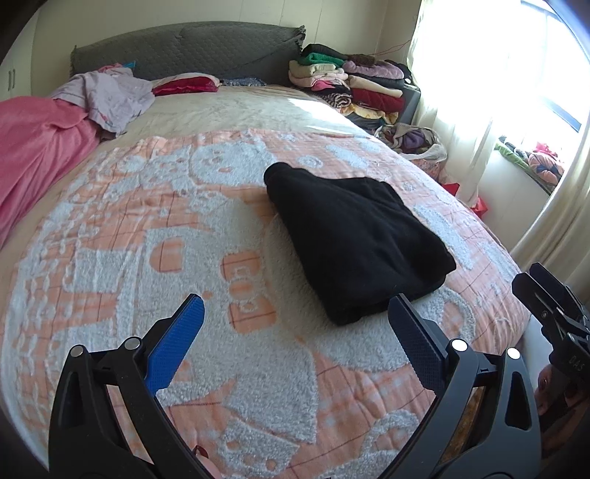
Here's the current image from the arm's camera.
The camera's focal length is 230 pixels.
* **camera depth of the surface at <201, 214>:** 31 centimetres
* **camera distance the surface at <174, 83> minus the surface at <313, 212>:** 85 centimetres
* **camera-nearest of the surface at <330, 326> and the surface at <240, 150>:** The surface at <330, 326>
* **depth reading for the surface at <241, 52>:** 141 centimetres
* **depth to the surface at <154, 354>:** 6 centimetres
